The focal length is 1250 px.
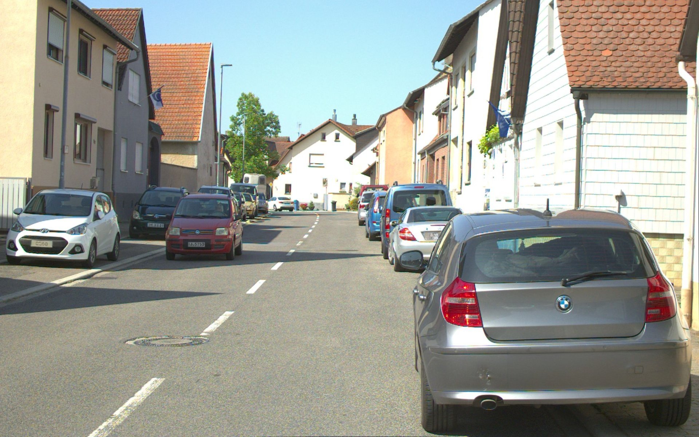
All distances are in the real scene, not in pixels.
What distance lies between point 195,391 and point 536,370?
3.32 metres

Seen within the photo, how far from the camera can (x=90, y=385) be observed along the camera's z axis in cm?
1012

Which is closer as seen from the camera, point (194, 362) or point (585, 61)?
point (194, 362)

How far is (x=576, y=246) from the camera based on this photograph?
7.84m

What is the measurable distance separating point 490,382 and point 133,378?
4.04 metres

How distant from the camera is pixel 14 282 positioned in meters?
20.1

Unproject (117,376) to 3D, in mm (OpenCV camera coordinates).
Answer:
(-1951, 1368, 10574)

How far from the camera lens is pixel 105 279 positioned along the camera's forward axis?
2183 centimetres

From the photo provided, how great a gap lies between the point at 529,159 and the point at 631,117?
8540mm

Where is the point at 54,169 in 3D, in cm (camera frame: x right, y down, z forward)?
(-854, -130, 3646)

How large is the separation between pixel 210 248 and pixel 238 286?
27.0 feet

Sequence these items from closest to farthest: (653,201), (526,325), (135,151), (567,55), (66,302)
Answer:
(526,325)
(66,302)
(653,201)
(567,55)
(135,151)

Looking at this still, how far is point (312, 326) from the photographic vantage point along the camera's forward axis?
1469 cm

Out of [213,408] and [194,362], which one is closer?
[213,408]

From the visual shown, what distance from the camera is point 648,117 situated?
20.5 m

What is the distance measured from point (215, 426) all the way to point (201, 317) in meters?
6.98

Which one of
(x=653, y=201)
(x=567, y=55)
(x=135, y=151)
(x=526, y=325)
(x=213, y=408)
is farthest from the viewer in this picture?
(x=135, y=151)

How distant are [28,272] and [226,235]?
726 centimetres

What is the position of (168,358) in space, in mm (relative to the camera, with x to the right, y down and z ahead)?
(-1673, 1338, 11663)

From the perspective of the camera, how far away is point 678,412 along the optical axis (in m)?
7.73

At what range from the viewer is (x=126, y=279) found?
22.1 m

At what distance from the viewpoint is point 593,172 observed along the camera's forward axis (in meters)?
20.9
